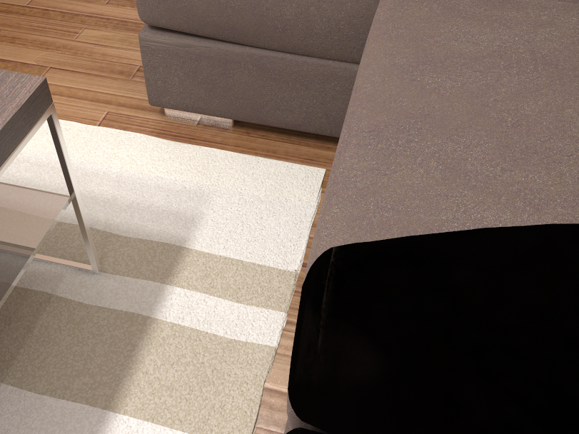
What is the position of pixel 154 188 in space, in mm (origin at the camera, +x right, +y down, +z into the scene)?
(-366, -78, 1702)

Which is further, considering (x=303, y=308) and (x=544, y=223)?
(x=303, y=308)

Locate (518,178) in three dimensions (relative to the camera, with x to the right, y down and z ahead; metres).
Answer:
(0.33, -0.06, 0.94)

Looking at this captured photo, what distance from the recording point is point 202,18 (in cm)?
159

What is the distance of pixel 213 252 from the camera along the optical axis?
5.11 feet

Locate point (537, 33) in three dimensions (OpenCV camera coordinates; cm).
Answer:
(48, -35, 123)

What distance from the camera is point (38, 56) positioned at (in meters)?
2.12

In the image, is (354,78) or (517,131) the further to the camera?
(354,78)

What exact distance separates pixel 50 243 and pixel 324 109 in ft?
2.61

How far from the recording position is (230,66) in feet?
5.56

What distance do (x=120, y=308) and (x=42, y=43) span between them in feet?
3.96

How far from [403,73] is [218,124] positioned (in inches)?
34.4

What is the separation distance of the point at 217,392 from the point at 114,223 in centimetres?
55

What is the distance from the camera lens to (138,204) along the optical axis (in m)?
1.65

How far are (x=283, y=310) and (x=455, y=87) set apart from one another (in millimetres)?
642

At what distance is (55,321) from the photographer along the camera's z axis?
1406 mm

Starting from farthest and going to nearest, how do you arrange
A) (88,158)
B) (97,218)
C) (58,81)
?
1. (58,81)
2. (88,158)
3. (97,218)

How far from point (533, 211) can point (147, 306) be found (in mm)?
884

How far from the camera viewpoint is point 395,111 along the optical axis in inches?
41.7

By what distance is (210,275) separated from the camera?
1508mm

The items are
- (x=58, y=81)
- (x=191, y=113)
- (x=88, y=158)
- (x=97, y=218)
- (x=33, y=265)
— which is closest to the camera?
(x=33, y=265)

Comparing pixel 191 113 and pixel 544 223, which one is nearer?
pixel 544 223

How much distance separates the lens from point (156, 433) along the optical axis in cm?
125
